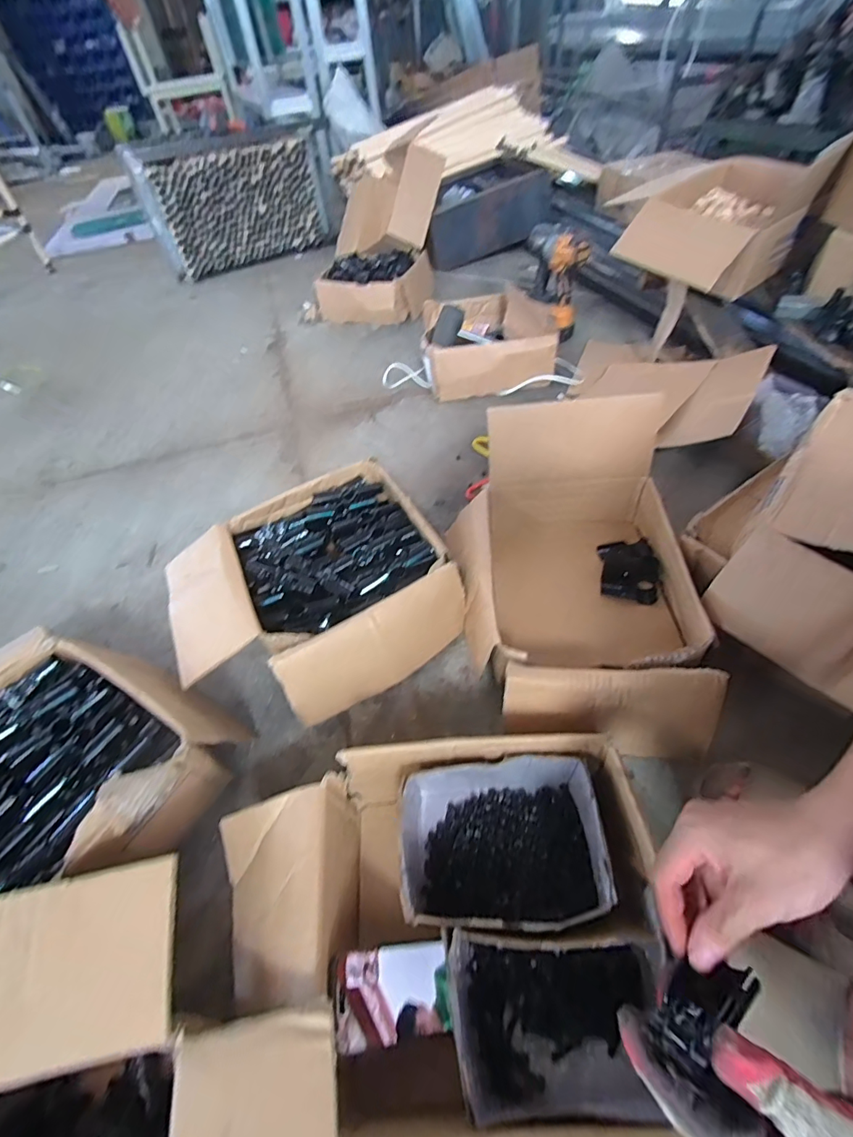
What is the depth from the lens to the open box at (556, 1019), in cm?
43.9
